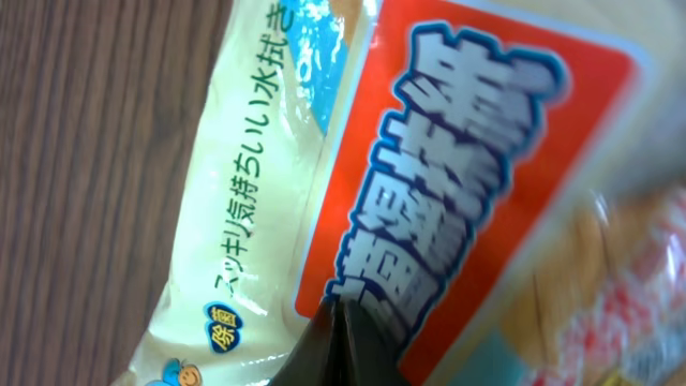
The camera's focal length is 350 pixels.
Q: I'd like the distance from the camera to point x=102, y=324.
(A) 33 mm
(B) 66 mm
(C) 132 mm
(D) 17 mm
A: (C) 132 mm
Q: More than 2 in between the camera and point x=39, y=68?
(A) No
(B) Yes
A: (B) Yes
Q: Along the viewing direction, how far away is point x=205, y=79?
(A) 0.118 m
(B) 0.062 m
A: (A) 0.118 m
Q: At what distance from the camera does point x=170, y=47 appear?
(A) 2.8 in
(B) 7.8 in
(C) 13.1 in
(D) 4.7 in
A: (D) 4.7 in
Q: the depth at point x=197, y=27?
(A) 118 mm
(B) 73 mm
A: (A) 118 mm
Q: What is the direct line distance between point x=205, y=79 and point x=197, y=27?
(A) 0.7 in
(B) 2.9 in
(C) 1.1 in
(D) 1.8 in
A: (A) 0.7 in
